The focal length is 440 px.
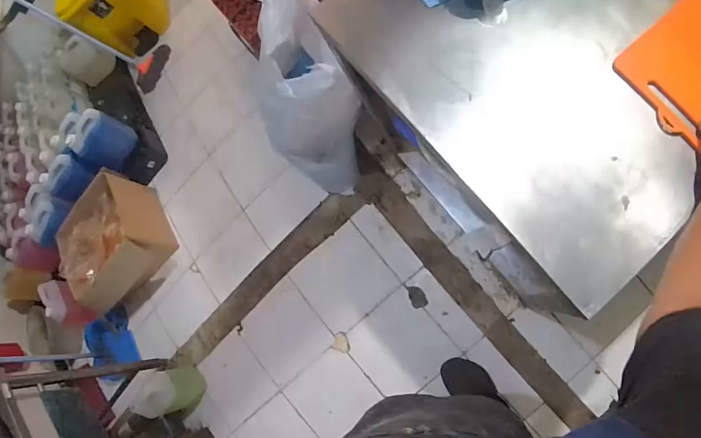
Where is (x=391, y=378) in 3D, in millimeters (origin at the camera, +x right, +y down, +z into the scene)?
(115, 520, 1357)

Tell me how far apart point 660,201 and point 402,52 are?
44.2 cm

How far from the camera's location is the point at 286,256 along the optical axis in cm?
154.6

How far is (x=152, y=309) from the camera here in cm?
166.1

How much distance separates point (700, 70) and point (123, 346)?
6.739 ft

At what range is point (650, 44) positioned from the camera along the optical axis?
510mm

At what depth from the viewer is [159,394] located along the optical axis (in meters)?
1.34

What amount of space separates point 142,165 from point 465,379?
59.70 inches

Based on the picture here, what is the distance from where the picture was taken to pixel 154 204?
5.504ft

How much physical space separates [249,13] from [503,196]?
3.693ft

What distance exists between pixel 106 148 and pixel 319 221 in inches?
37.12

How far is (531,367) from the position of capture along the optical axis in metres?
1.25

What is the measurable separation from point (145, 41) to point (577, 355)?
7.597 feet

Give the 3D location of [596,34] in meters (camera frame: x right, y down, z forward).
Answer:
(0.360, -0.293, 0.548)

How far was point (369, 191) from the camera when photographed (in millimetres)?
1469

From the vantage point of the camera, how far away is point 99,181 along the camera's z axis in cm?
152.5

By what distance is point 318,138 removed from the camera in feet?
3.83

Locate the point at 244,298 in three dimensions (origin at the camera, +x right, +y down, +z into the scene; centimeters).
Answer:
(-40.6, 28.7, 158.1)
